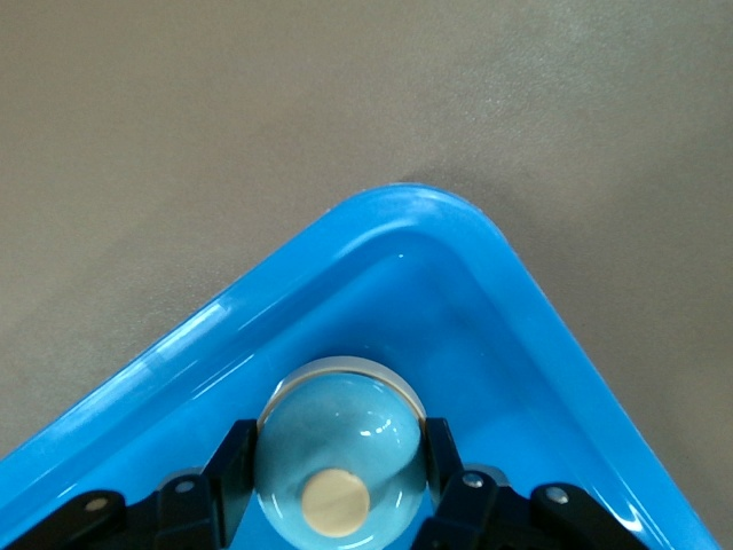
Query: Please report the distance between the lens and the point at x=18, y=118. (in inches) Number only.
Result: 6.6
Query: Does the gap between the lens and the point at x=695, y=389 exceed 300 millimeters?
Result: no
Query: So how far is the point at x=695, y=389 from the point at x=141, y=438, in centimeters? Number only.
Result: 22.2
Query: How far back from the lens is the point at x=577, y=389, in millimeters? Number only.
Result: 141
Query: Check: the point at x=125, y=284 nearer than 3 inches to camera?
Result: no
